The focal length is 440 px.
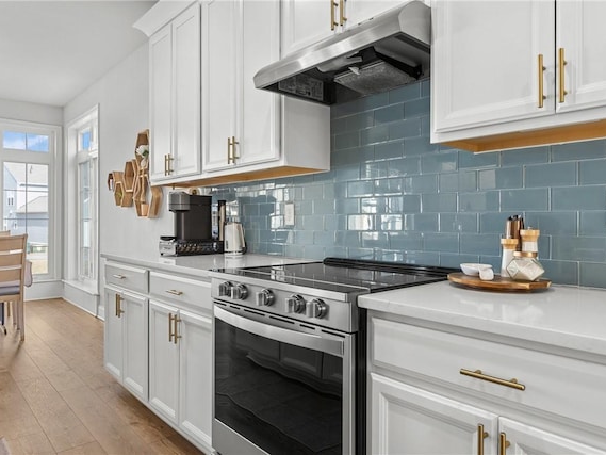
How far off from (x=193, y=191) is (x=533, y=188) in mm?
2326

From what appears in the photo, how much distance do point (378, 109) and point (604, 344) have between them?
4.71ft

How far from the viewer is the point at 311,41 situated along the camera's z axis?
1867 millimetres

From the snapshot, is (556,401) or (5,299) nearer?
(556,401)

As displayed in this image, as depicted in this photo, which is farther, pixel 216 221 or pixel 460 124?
pixel 216 221

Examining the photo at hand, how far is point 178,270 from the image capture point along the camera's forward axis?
2184mm

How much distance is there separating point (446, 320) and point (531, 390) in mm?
232

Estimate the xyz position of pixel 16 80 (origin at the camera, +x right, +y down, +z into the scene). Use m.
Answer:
(-3.47, -1.78, 5.36)

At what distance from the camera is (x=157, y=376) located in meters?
2.38

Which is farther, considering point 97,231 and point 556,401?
point 97,231

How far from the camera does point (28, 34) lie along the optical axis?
4.05 meters

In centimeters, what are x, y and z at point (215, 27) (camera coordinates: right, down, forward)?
(-48, -110, 243)

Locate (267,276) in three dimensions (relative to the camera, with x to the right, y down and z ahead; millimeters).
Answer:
(-136, 190, 1710)

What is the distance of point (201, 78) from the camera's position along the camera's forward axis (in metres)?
2.57

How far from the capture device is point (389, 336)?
1.26 m

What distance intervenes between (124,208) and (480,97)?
13.5 feet

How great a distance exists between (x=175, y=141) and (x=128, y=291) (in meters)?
0.99

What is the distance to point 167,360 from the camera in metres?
2.29

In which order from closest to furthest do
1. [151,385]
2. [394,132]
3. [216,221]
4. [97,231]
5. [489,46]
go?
[489,46] → [394,132] → [151,385] → [216,221] → [97,231]

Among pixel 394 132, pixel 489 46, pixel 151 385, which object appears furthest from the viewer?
pixel 151 385

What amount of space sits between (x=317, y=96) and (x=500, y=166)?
0.92 meters

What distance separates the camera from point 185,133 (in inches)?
108

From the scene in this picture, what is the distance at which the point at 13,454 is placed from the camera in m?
2.16
